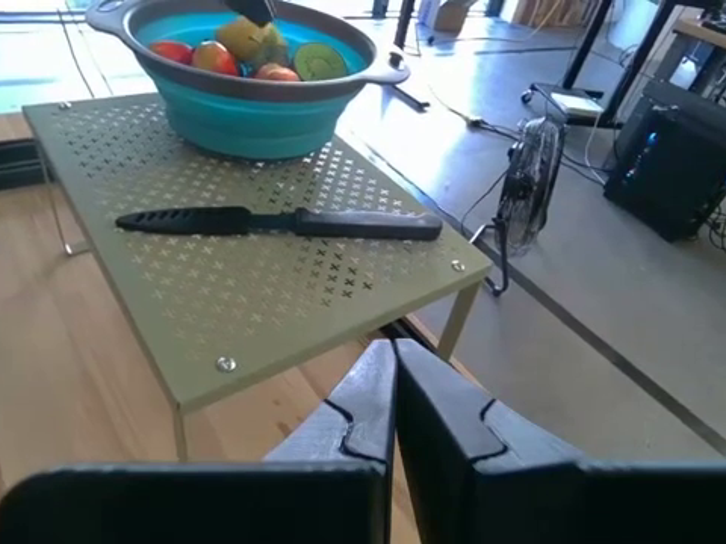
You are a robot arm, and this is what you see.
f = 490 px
<question>Of the two, the spot at (x=592, y=315) and the spot at (x=430, y=44), which one is farther back?</question>
<answer>The spot at (x=430, y=44).</answer>
<question>Need depth of the spot at (x=661, y=298) from the camera. No need to be exact.</question>
<answer>About 2.2 metres.</answer>
<question>Relative to the camera, is the spot at (x=254, y=448) farther off than the spot at (x=664, y=49)? Return a boolean.</question>
<answer>False</answer>
<question>Give the depth of the spot at (x=646, y=88) relative to the camera. No need to be exact.</question>
<answer>About 2.7 metres.</answer>
<question>does the spot at (x=118, y=238) sit further than 0.2 metres away from the lens
Return a boolean.</question>
<answer>True</answer>
<question>Work out how far the spot at (x=664, y=49) is from the spot at (x=254, y=448). No need to be exact.</question>
<answer>About 3.6 metres.</answer>
<question>Please compute the straight-line distance between the spot at (x=646, y=88) and the spot at (x=430, y=44). No need to be exact.</question>
<answer>About 2.1 metres.</answer>
